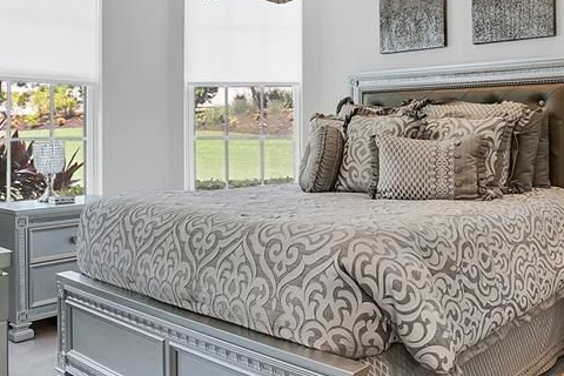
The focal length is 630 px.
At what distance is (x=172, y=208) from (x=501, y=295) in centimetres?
125

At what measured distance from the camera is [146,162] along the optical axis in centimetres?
467

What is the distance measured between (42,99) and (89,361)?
210 centimetres

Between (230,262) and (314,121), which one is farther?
(314,121)

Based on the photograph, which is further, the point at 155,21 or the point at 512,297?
the point at 155,21

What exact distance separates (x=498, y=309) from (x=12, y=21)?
3.32 meters

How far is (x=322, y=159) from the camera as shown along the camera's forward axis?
3285 mm

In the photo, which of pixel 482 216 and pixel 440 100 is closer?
pixel 482 216

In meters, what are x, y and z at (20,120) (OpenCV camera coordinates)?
(-1.65, -0.44, 4.09)

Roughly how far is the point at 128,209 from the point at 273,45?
2523mm

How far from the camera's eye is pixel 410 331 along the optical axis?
1.76 metres

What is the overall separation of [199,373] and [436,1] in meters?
2.85

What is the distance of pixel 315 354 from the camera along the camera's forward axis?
5.98 feet

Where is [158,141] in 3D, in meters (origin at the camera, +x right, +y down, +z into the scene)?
(-0.91, -0.35, 4.70)

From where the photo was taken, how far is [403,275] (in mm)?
1783

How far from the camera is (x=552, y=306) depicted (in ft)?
9.13

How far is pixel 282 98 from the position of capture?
15.8ft

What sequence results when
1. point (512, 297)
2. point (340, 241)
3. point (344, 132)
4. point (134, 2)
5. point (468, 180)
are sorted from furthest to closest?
point (134, 2), point (344, 132), point (468, 180), point (512, 297), point (340, 241)

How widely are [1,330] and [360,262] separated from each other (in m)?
1.02

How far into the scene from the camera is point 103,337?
2622 millimetres

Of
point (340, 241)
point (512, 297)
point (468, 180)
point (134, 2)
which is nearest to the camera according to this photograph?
point (340, 241)

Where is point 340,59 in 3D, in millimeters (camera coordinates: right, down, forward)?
(439, -965, 4603)

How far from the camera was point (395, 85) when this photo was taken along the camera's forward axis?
418 centimetres
